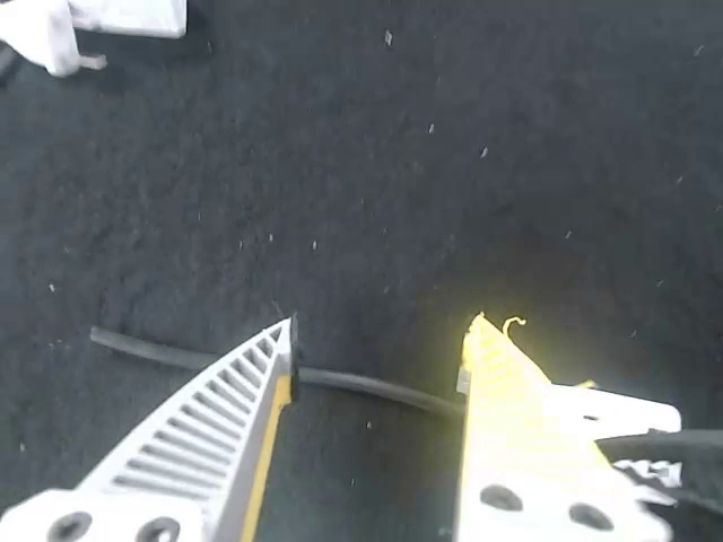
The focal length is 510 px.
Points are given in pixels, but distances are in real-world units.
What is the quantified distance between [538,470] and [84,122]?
184mm

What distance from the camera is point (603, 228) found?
0.20 m

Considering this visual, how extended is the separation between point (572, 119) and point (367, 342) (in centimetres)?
12.9

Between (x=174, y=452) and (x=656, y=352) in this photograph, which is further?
(x=656, y=352)

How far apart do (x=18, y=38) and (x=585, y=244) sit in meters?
0.22

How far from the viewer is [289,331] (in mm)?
117

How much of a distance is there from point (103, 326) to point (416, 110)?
0.14m

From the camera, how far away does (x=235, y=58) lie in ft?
0.67

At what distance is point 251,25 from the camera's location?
210 mm

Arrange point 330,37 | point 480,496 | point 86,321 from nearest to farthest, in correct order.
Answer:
1. point 480,496
2. point 86,321
3. point 330,37

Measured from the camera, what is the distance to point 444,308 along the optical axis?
0.18 meters

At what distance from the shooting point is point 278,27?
21.1 cm

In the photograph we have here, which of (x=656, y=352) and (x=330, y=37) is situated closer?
(x=656, y=352)

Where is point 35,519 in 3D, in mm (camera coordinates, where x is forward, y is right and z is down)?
(67, -41, 33)

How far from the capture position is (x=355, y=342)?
17.4cm

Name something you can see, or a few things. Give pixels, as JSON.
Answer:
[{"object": "thin black cable", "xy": [362, 386]}]

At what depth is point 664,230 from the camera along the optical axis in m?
0.20

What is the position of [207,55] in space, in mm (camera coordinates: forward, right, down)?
(203, -55, -81)
